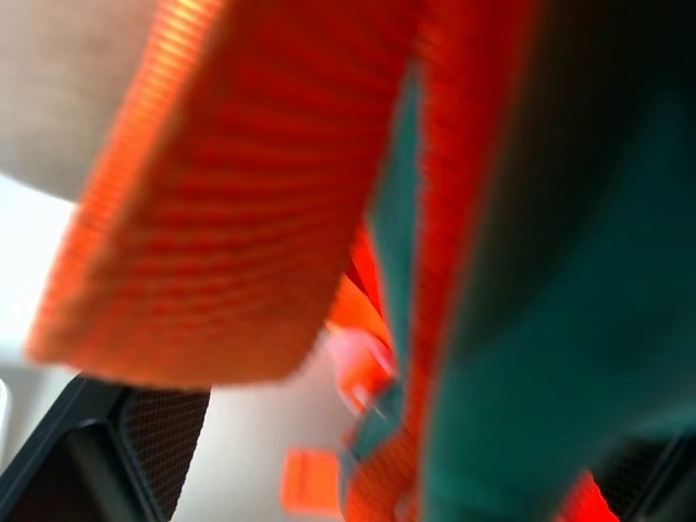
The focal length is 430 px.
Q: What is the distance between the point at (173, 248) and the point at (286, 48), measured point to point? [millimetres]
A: approximately 26 millimetres
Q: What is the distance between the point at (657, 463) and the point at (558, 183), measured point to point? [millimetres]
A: approximately 43 millimetres
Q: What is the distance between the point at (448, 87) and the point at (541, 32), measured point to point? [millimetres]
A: approximately 11 millimetres
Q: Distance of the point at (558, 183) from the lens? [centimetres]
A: approximately 5.0 centimetres
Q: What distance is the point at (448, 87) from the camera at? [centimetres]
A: approximately 4.8 centimetres
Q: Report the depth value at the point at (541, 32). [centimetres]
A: approximately 4.4 centimetres
